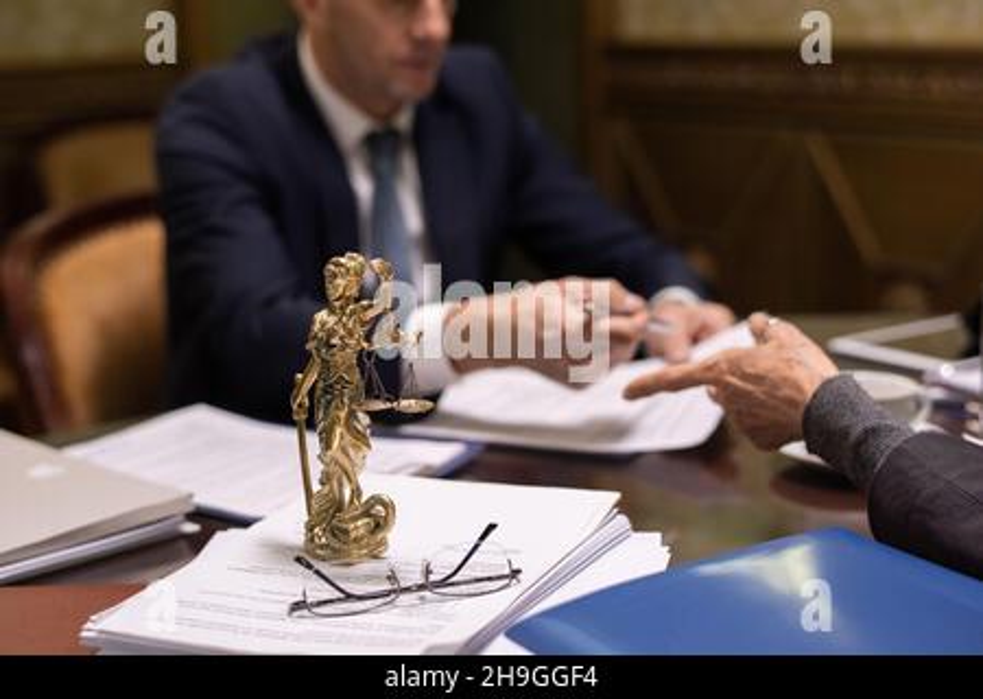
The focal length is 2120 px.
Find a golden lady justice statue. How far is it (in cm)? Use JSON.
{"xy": [346, 411], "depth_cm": 132.0}
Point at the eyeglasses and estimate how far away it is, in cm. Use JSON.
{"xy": [435, 579], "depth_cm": 131.2}
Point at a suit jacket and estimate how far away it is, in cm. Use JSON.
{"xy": [306, 212], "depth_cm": 229.0}
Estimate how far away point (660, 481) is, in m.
1.647
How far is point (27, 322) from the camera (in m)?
2.104
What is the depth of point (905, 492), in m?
1.389
